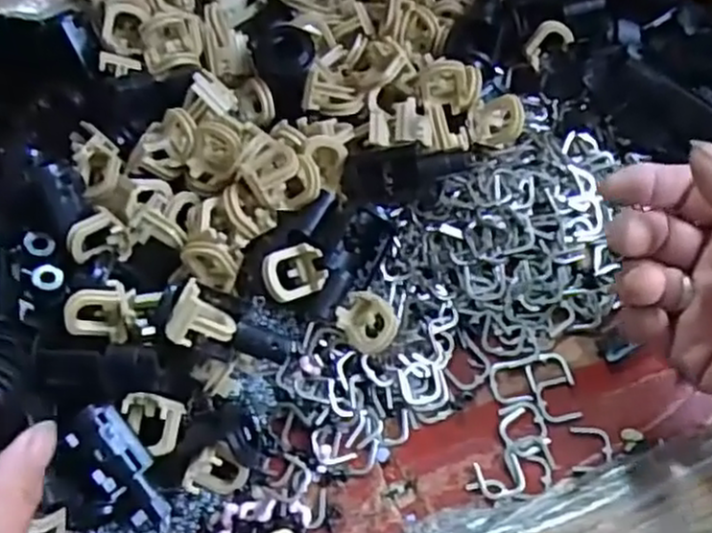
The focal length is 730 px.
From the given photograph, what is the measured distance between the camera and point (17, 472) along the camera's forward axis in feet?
0.751

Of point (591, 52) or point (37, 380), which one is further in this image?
point (591, 52)

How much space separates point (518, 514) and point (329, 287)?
0.120m

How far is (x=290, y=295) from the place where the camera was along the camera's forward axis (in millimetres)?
301

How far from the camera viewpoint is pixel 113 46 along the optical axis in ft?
1.121

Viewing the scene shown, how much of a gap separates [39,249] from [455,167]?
0.595ft

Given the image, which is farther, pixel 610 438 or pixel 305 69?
pixel 305 69

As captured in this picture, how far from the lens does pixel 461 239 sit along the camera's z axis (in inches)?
13.19

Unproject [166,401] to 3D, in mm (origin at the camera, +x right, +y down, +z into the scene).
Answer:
(-75, 54, 287)

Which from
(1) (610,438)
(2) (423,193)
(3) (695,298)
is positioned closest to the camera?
(3) (695,298)

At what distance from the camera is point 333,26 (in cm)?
37.5

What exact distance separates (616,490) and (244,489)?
15.0 centimetres

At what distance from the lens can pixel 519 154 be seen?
35.2cm

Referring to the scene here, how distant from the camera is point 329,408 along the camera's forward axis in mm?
314

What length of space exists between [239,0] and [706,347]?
277 millimetres

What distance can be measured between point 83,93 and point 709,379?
11.73 inches

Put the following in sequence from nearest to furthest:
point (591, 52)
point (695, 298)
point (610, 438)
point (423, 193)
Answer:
1. point (695, 298)
2. point (610, 438)
3. point (423, 193)
4. point (591, 52)

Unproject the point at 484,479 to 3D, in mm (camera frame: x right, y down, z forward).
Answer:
(53, 89, 304)

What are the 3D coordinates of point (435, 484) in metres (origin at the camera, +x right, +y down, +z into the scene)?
(0.033, 0.092, 0.306)

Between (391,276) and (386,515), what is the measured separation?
0.103 m

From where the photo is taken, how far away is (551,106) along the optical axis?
14.46 inches

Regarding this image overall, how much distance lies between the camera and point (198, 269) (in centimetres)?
31.5
